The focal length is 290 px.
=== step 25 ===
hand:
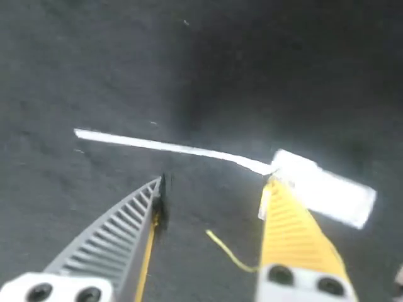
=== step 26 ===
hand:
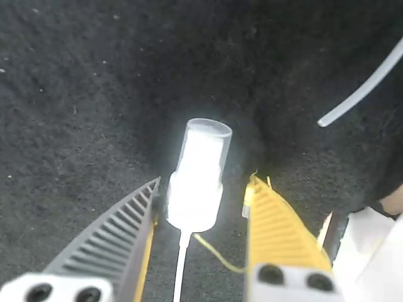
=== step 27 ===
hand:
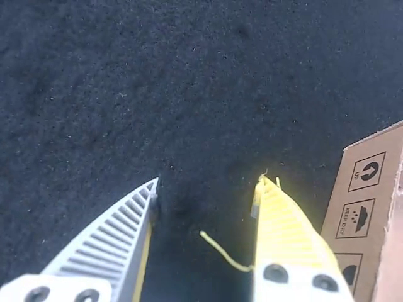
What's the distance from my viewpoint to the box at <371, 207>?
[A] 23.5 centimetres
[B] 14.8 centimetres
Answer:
B
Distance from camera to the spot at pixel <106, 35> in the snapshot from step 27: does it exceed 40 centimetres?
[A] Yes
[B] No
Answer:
B
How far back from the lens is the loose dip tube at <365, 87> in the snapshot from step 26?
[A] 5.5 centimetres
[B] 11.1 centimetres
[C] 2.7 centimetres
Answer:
B
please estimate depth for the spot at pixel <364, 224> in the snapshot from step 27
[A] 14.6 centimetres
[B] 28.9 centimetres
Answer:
A
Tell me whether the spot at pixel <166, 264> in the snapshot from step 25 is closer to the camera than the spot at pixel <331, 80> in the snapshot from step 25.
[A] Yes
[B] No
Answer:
B
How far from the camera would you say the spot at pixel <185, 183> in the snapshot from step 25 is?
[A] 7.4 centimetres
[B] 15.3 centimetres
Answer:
B
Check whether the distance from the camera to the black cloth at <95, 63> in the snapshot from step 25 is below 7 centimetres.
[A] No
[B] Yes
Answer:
A
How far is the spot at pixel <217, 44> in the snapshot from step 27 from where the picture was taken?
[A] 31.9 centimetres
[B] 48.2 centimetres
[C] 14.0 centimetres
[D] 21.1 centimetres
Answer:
D
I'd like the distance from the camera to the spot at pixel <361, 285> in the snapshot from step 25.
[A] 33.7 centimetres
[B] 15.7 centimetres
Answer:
B
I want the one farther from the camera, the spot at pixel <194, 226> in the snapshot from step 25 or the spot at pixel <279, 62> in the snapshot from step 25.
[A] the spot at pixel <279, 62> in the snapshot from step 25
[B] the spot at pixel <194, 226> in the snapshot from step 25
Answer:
B
